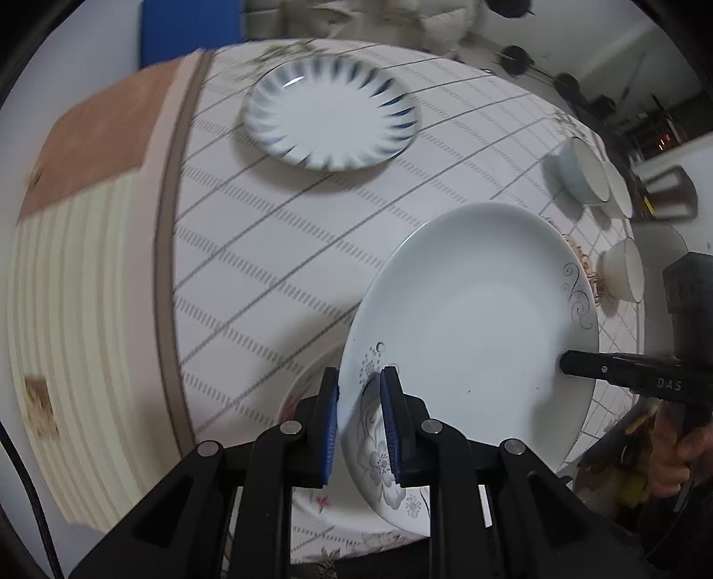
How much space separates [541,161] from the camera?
1.015ft

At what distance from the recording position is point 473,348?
144 millimetres

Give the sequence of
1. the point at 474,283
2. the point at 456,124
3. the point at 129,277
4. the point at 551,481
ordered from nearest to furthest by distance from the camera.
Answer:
the point at 551,481
the point at 474,283
the point at 129,277
the point at 456,124

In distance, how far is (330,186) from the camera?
25.0 centimetres

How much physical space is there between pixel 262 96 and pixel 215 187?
0.446ft

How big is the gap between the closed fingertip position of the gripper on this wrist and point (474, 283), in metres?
0.081

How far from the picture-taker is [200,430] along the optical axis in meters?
0.210

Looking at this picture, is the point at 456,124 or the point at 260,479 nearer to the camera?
the point at 260,479

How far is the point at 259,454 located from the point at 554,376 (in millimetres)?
197

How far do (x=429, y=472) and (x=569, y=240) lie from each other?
39.8cm

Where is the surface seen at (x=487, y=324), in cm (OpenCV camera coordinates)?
(7.6, 1.2, 14.7)

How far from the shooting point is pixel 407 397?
0.094 m

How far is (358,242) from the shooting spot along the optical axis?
0.821 feet

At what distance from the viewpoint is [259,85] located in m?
0.245

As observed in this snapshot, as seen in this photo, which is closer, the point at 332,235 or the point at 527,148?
the point at 332,235

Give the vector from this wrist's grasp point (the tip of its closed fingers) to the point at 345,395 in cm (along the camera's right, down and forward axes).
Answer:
(-0.4, 0.2, -2.7)

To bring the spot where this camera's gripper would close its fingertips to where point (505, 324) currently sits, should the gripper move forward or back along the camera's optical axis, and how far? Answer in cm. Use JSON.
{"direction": "forward", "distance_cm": 2.0}

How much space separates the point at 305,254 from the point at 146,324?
0.573ft

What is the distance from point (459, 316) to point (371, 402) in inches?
2.62

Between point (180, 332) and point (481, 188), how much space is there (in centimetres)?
35.6

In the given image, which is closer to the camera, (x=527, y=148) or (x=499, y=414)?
(x=499, y=414)

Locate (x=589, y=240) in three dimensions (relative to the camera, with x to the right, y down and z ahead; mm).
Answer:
(375, -102, 316)

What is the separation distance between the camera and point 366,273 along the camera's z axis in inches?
9.80

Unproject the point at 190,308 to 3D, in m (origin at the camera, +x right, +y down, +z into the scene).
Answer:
(-0.154, 0.005, 0.219)

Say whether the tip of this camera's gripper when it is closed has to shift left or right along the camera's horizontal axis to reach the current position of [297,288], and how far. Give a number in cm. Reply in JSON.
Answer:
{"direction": "left", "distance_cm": 5.3}

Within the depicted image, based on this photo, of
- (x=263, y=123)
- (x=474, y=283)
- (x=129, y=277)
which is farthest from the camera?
(x=263, y=123)

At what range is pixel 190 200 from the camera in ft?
0.738
